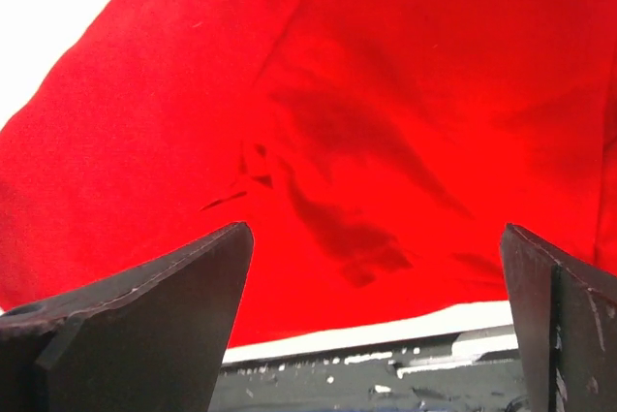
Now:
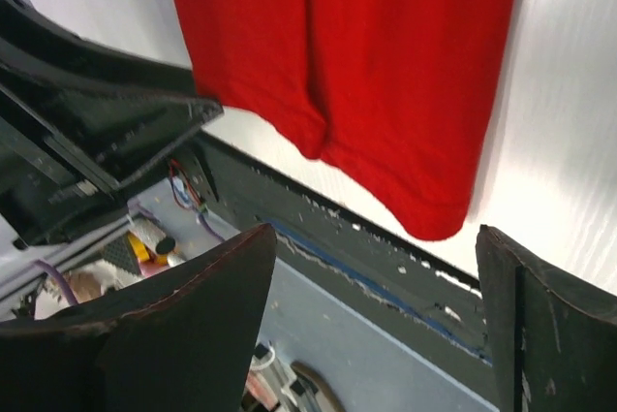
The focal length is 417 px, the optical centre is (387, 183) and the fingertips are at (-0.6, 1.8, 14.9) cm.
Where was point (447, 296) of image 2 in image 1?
[372, 375]
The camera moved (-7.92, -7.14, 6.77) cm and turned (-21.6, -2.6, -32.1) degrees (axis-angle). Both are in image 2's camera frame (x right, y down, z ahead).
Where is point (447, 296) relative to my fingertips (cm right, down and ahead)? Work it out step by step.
Same point in image 1: (372, 375)
Lens distortion: small
Corrected for the turn = (372, 375) rotated by (21.6, 2.6, 32.1) degrees = (341, 184)
Shift in y = 184 - 296 = -112 px
Pixels from centre = 184 - 183 = 1 px
Depth = (focal length · move down - pixels from centre · move ahead) / shift = (417 · (-7.14) - 1 · 6.77) / (-112) = (-2977.38 - 6.77) / (-112) = -2984.15 / (-112) = 26.6 cm
Right of the camera = (x - centre x) · depth / focal length = (447 - 387) · 26.6 / 417 = 3.8 cm
Down from the camera = (y - centre y) · depth / focal length = (296 - 183) · 26.6 / 417 = 7.2 cm
From the fingertips = (right, down, depth) - fingertips = (3.8, 7.2, 26.6) - (-0.6, 1.8, 14.9) = (4.4, 5.4, 11.7) cm
Between the fingers? no
